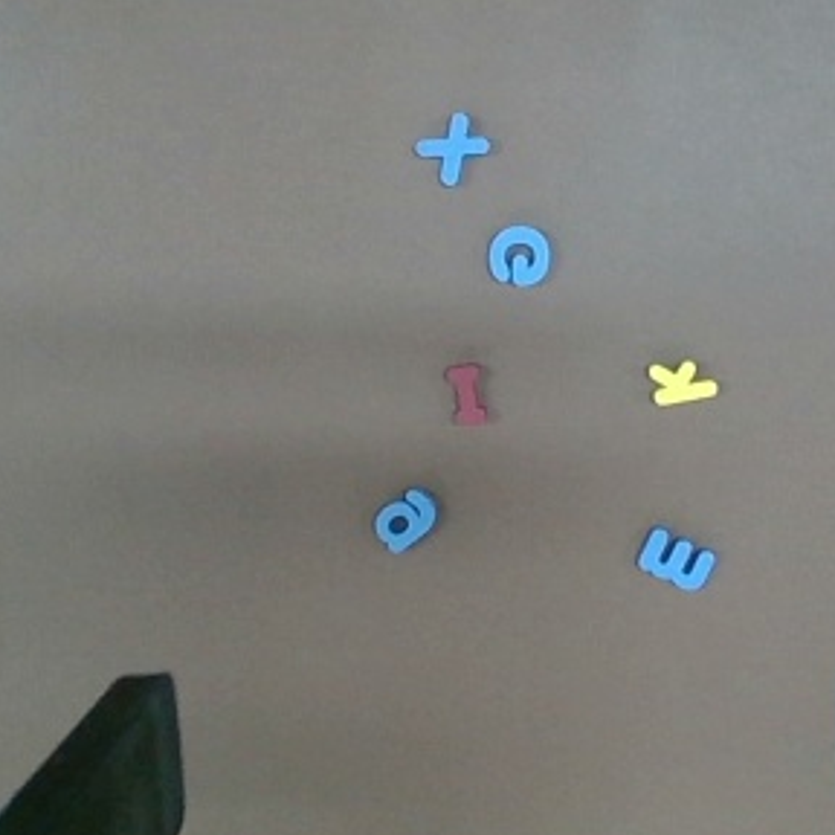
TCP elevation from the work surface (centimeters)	43
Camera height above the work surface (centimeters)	59
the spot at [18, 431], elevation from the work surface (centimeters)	0
